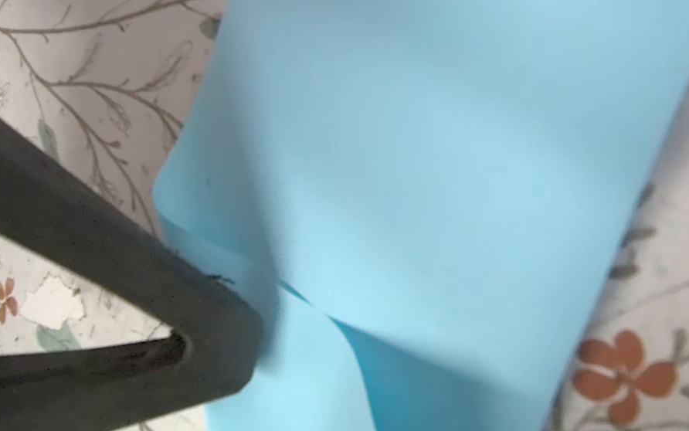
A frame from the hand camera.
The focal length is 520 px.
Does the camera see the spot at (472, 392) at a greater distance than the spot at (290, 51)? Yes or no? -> no
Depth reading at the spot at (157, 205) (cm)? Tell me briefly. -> About 13.2 centimetres.
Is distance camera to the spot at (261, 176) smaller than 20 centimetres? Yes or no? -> yes
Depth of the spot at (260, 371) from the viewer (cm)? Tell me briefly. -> Estimated at 11.1 centimetres.
